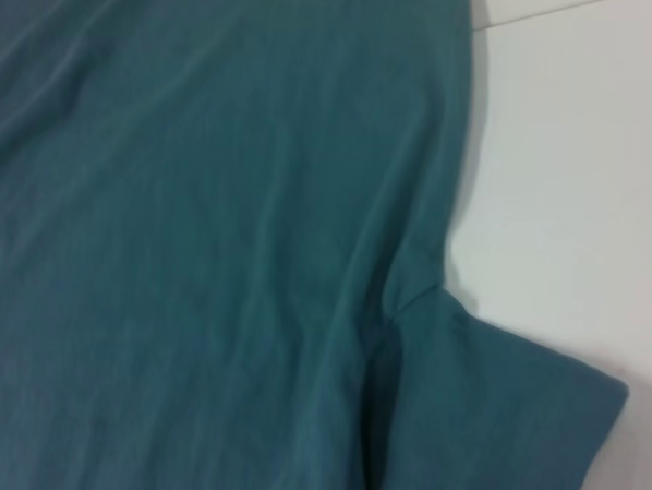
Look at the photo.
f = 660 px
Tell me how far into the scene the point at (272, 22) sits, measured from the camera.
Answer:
About 366mm.
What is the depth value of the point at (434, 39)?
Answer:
About 318mm.
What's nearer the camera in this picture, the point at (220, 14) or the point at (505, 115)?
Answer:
The point at (505, 115) is closest.
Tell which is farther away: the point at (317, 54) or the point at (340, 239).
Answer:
My answer is the point at (317, 54).
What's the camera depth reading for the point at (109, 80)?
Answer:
That's 390mm.
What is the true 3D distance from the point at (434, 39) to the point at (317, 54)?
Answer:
Around 60mm, point to point.
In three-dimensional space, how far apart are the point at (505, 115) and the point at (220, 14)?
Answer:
188mm or so.
